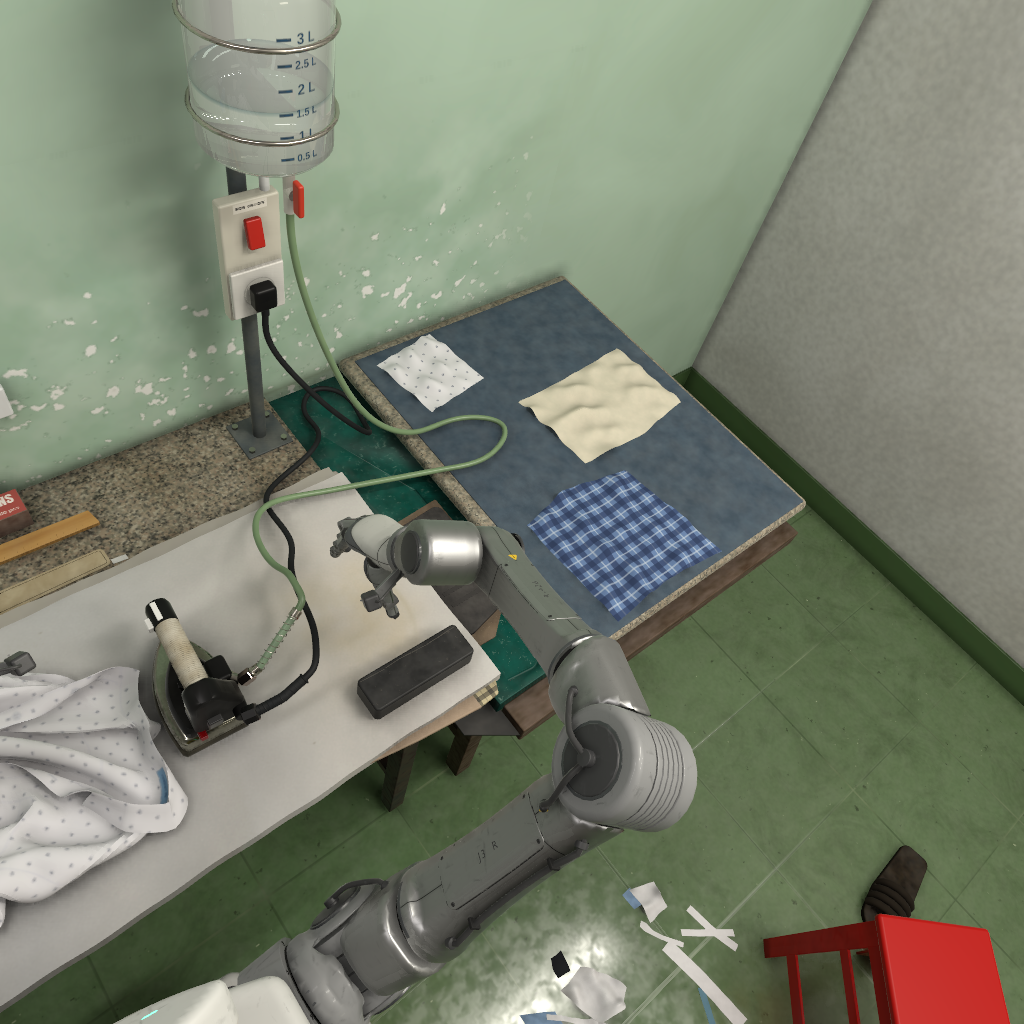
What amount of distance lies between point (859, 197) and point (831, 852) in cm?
170.2

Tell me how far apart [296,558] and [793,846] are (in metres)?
1.486

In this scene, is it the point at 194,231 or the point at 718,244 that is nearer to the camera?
the point at 194,231

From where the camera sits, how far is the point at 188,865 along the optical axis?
108.4 centimetres

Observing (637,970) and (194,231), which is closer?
(194,231)

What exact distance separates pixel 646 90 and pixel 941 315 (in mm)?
1036

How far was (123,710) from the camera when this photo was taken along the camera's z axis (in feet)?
3.837

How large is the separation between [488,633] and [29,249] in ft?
2.877

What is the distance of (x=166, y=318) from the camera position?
4.341ft

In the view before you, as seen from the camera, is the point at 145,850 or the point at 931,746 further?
the point at 931,746

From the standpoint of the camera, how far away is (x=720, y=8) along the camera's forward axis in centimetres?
163.6

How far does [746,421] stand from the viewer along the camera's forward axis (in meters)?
2.824

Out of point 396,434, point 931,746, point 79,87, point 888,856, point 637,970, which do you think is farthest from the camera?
point 931,746

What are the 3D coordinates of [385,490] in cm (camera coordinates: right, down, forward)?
(-23.7, -4.0, 155.1)

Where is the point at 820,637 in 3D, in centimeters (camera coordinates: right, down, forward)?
(92.1, 37.5, 246.6)

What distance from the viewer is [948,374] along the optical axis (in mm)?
2212

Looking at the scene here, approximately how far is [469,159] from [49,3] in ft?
2.398

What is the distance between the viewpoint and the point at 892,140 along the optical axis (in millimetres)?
2067

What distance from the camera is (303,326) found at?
1.535 metres

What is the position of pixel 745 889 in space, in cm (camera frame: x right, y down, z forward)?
(56.3, 91.0, 199.3)

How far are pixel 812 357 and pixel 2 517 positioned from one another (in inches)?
85.08

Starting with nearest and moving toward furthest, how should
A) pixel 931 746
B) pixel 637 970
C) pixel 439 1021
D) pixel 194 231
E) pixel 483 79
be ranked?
pixel 194 231, pixel 483 79, pixel 439 1021, pixel 637 970, pixel 931 746

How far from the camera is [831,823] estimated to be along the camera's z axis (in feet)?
6.993
